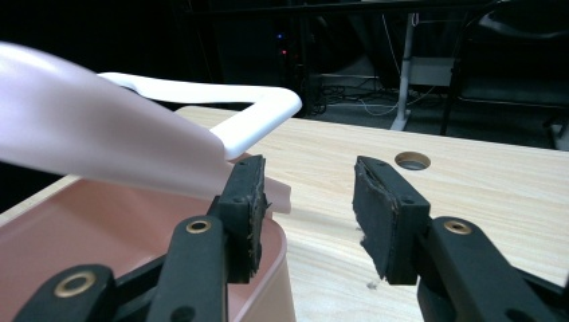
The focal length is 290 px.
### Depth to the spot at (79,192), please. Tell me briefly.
Close to 26.7 cm.

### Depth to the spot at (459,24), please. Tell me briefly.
Close to 167.7 cm.

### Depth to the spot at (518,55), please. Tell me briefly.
Close to 98.8 cm.

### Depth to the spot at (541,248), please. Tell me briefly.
Close to 29.0 cm.

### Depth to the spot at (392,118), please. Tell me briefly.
Close to 181.8 cm.

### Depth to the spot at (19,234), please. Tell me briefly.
Close to 23.3 cm.

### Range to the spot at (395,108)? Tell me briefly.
191.4 cm.

